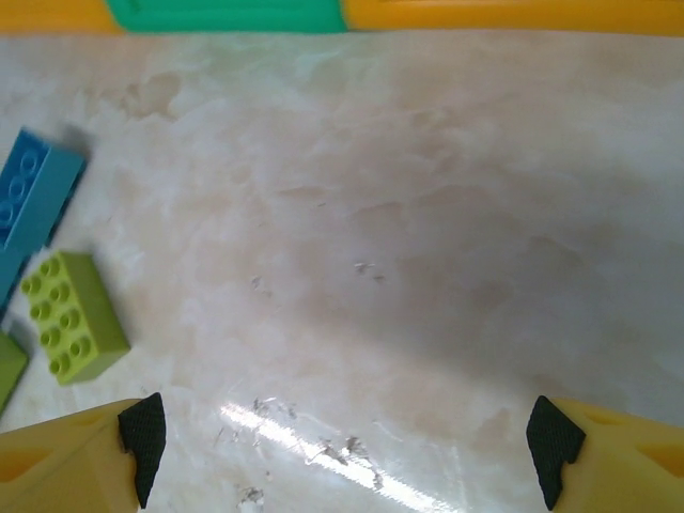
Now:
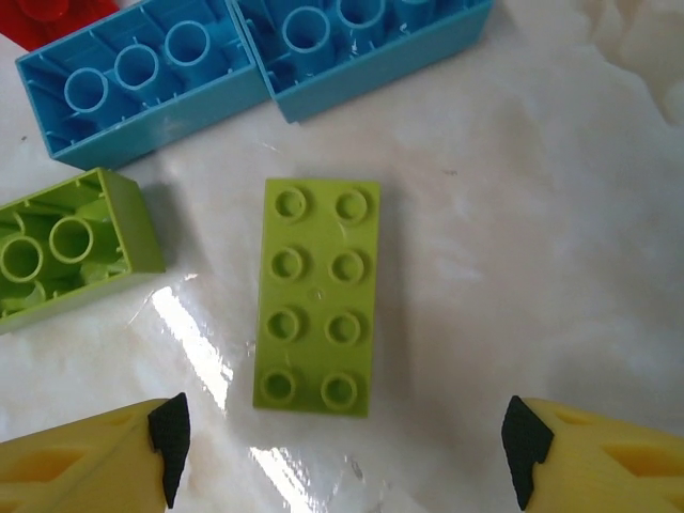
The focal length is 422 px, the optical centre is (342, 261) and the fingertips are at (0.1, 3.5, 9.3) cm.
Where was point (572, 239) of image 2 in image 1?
[169, 202]
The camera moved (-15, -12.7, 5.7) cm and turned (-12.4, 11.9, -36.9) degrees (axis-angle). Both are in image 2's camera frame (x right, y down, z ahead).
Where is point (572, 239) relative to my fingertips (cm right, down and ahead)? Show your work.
Same point in image 1: (169, 202)
Lens distortion: small
Corrected for the turn = (169, 202) rotated by (12.4, -11.9, 36.9) degrees = (160, -46)
Disparity in x = 160 - 572 = -412 px
Pixels from centre = 160 - 342 = -182 px
Depth = (focal length * move right - pixels from centre * move ahead) / disparity = (422 * (-15) - (-182) * 5.7) / (-412) = (-6330 - (-1037.4)) / (-412) = -5292.6 / (-412) = 12.8 cm
Right of the camera = (x - centre x) * depth / focal length = (572 - 342) * 12.8 / 422 = 7.0 cm
Down from the camera = (y - centre y) * depth / focal length = (239 - 261) * 12.8 / 422 = -0.7 cm
Offset = (right, down, depth) - fingertips = (7.0, -0.7, 12.8) - (0.1, 3.5, 9.3) = (6.9, -4.2, 3.5) cm
Would the fingertips close on that exact spot? no
